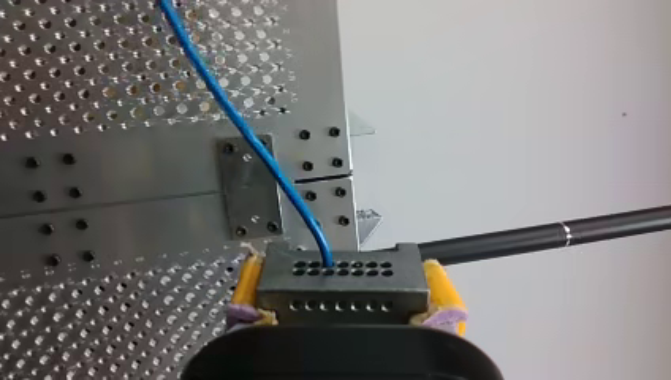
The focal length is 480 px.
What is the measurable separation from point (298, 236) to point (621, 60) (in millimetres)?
1168

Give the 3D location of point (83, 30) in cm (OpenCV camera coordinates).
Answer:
(-21.8, -14.8, 41.0)

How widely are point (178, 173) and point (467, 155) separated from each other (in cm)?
88.6

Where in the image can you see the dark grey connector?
(342, 281)

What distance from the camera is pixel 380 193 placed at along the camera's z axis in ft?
3.76

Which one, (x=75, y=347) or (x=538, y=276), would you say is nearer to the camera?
(x=75, y=347)

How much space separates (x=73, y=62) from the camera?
0.41m

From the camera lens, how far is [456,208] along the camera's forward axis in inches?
47.30

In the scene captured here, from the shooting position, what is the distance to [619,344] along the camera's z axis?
138.1 centimetres

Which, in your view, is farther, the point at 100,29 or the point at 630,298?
the point at 630,298

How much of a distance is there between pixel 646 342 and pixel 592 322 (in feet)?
0.67

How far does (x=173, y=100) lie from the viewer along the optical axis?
1.421 feet

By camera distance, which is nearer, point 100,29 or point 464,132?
point 100,29

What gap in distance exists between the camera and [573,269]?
4.312 feet

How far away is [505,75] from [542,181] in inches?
11.50

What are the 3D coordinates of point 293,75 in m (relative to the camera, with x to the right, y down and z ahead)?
(-0.041, -0.121, 0.449)

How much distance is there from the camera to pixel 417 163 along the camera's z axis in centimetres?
116.0

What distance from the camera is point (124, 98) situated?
0.43 meters
